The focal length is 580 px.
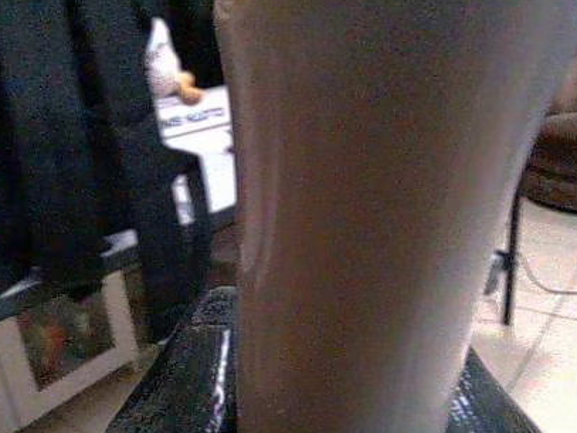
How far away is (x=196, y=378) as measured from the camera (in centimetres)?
6.5

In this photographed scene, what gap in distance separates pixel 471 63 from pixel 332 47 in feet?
0.043

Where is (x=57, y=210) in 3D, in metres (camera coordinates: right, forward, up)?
(-0.158, 0.386, 0.004)

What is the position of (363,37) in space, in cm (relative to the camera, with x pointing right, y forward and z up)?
(0.7, 5.5, 1.6)

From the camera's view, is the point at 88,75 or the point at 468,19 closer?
the point at 468,19

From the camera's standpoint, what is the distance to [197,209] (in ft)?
1.797

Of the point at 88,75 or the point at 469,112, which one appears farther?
the point at 88,75

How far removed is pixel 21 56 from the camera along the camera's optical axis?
36.3 centimetres

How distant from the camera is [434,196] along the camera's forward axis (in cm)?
6.0

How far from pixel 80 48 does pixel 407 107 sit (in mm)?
385

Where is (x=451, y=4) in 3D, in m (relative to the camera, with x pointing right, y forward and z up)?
(0.014, 0.054, 0.019)

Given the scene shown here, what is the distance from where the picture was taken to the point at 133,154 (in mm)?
419

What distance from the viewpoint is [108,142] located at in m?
0.412

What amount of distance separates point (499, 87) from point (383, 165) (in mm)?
14

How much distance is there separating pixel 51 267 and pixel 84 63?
14.3 cm

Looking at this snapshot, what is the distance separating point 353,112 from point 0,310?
0.440 meters

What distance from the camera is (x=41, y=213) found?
0.381 m

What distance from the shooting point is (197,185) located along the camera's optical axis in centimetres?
55.9

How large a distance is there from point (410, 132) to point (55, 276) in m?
0.387

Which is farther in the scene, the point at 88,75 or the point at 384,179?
the point at 88,75

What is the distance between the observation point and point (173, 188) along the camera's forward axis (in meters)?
0.448
